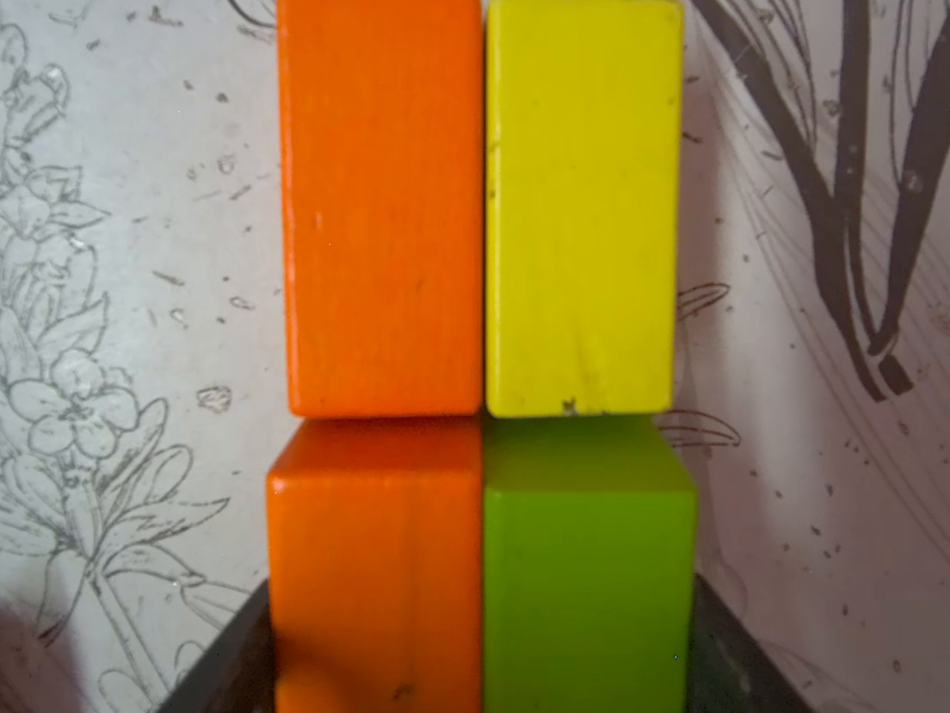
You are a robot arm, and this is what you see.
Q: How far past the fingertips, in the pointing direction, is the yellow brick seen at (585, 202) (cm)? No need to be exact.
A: 2 cm ahead.
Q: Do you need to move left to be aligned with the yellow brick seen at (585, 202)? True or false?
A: False
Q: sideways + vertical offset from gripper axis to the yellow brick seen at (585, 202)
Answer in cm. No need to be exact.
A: Move 2 cm to the right and 6 cm up.
